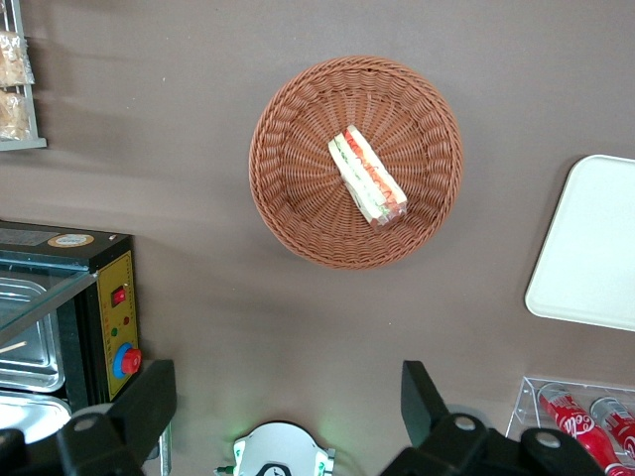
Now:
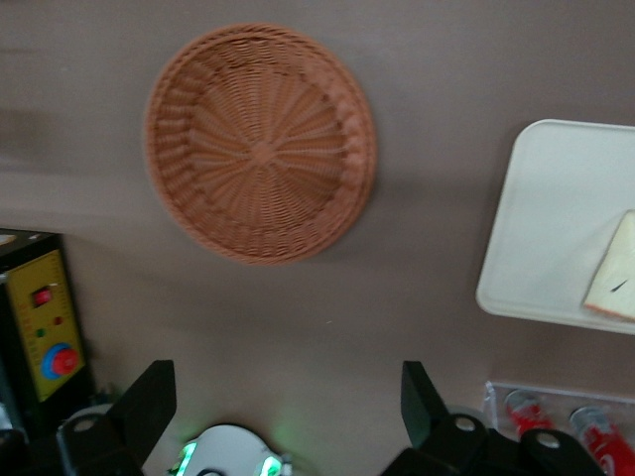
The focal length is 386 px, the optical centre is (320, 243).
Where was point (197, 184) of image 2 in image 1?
[286, 194]
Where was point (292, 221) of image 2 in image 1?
[370, 231]
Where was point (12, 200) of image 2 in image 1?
[85, 200]
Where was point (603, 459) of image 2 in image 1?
[627, 440]
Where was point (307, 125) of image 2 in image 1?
[396, 146]
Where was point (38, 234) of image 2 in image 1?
[113, 235]
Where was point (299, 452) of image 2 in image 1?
[342, 447]
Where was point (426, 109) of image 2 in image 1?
[499, 139]
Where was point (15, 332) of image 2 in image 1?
[99, 331]
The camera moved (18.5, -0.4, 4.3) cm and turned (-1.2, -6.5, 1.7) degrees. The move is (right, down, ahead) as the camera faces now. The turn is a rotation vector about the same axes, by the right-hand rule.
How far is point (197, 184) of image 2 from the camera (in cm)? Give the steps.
Same point in image 1: (286, 194)
Lens distortion: small
With the camera's turn undone = (286, 194) rotated by (1.2, 6.5, -1.7) degrees = (328, 186)
Disparity in x = 328 - 197 = 131 px
Pixels from centre = 328 - 320 = 8 px
Depth = (focal length * move right - pixels from centre * move ahead) / disparity = (386 * 18.5 - 8 * 4.3) / 131 = (7141 - 34.4) / 131 = 7106.6 / 131 = 54.2 cm
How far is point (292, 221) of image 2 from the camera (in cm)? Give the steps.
Same point in image 1: (370, 231)
Lens distortion: small
With the camera's turn undone = (370, 231) rotated by (1.2, 6.5, -1.7) degrees = (415, 220)
Disparity in x = 415 - 292 = 123 px
Pixels from centre = 415 - 320 = 95 px
Depth = (focal length * move right - pixels from centre * move ahead) / disparity = (386 * 18.5 - 95 * 4.3) / 123 = (7141 - 408.5) / 123 = 6732.5 / 123 = 54.7 cm
